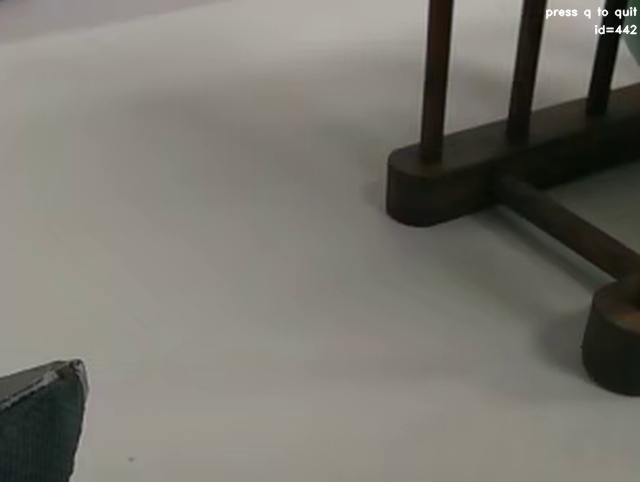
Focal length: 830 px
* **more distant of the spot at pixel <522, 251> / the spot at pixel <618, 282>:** spot at pixel <522, 251>
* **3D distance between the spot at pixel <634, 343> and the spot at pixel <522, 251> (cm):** 6.5
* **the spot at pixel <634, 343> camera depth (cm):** 19.3
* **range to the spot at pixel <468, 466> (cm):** 17.6
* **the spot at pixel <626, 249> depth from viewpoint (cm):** 23.0
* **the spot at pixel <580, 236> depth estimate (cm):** 23.9
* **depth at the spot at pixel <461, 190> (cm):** 26.7
